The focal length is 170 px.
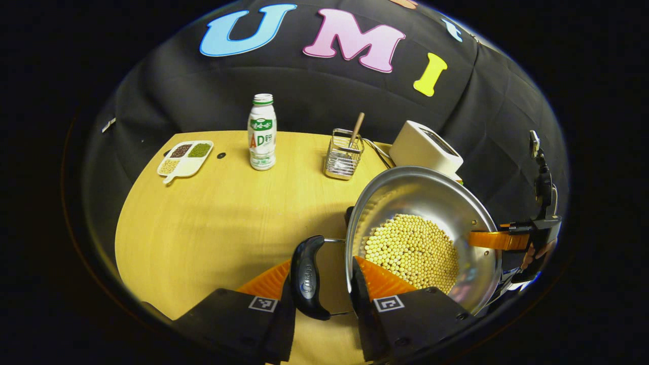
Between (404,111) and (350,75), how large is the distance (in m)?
0.33

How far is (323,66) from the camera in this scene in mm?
422

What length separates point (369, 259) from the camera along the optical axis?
0.18 m

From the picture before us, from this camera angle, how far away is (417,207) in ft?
0.82

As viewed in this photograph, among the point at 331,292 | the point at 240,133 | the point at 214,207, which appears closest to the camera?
the point at 331,292

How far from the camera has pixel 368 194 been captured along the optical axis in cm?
17.4

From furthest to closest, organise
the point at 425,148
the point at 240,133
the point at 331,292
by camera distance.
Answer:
the point at 240,133 > the point at 425,148 > the point at 331,292

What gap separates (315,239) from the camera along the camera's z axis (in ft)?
0.42

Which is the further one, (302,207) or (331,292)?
(302,207)

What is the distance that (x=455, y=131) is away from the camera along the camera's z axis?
703 mm

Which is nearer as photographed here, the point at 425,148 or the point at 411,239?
the point at 411,239

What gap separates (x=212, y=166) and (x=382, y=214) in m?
0.42

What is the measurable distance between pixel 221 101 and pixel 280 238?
1.778 feet

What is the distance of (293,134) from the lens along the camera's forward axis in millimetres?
546

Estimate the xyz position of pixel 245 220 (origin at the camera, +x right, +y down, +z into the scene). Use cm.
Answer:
(-15.1, 7.5, 27.8)

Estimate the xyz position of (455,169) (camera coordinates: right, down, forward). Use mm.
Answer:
(356, -51, 335)

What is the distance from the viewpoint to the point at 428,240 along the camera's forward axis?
21.7cm

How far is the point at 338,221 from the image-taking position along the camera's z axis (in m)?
0.32

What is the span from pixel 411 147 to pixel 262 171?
1.426 ft

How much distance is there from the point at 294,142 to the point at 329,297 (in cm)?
48.4

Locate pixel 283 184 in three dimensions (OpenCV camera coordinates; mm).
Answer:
(-94, -3, 364)

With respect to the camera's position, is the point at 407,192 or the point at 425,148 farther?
the point at 425,148

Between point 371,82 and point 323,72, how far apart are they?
19.5 cm
